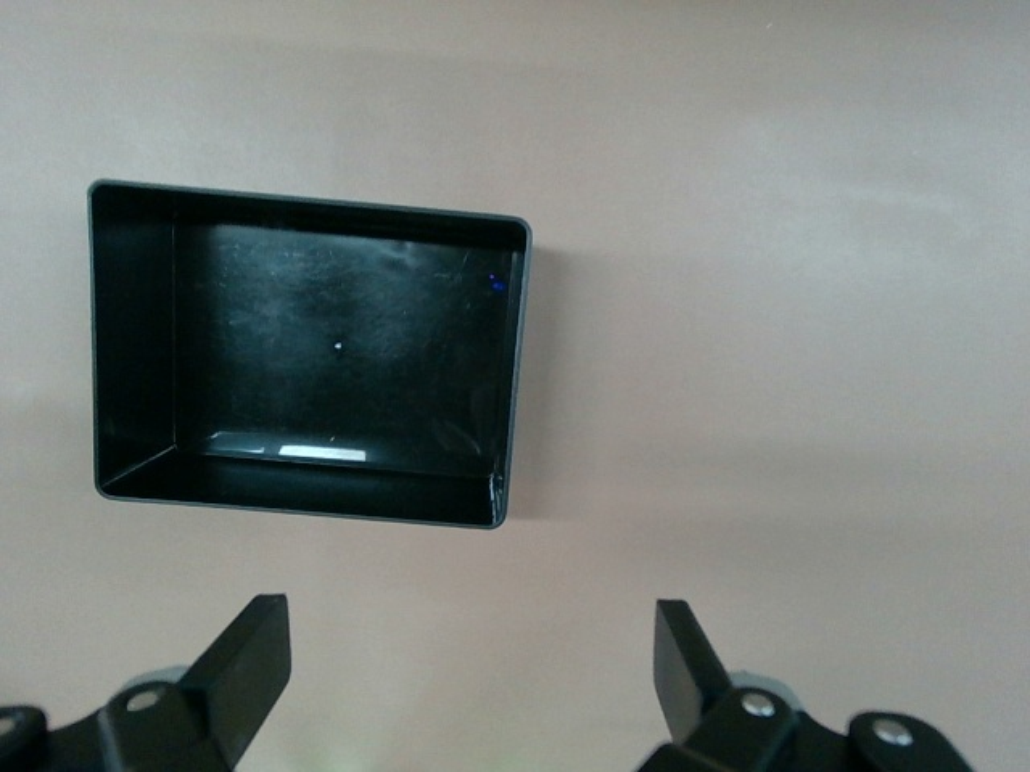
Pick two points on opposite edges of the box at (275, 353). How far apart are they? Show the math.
Physical size ≈ 32.7 cm
Endpoints: (94, 337), (515, 375)
Size in the image = √((515 − 94)² + (375 − 337)²) = 423 px
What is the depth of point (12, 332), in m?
0.559
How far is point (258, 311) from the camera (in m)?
0.548
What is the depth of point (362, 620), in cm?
60.7
